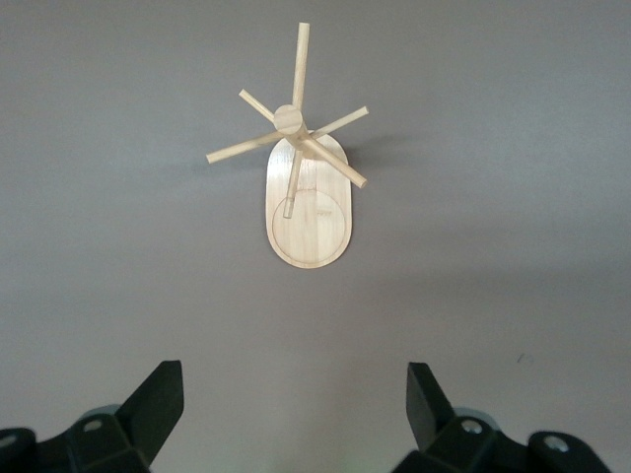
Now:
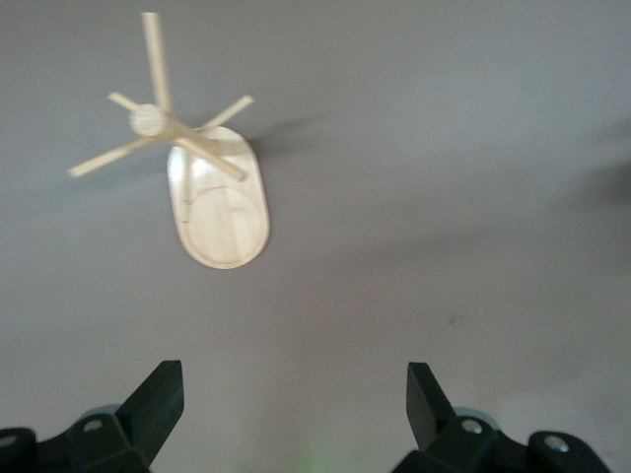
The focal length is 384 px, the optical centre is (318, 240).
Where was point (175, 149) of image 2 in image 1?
[280, 148]
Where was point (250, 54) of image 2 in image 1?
[361, 68]
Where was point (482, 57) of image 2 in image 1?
[595, 95]
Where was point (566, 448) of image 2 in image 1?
on the gripper
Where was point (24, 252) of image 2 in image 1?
[127, 223]
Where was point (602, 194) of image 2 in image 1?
out of view
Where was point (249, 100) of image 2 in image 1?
[366, 111]
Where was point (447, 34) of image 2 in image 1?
[561, 69]
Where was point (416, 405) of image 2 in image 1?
on the gripper
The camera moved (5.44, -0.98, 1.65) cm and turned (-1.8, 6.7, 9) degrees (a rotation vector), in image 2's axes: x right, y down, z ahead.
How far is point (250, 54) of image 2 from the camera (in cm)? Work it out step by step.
In image 1: (361, 68)
Lens distortion: small
Corrected for the turn = (361, 68) rotated by (1.8, -6.7, -9) degrees = (288, 53)
Disparity in x = 288 − 250 = 38 px
Pixels from centre = 288 − 318 = -30 px
Depth = (focal length × move right − pixels from centre × move ahead) / disparity = (384 × 5.44 − (-30) × 1.65) / 38 = (2088.96 − (-49.5)) / 38 = 2138.46 / 38 = 56.3 cm
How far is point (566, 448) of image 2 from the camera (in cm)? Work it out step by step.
In image 1: it moves with the camera, so can't triangulate
Depth by eye ≈ 9.3 cm
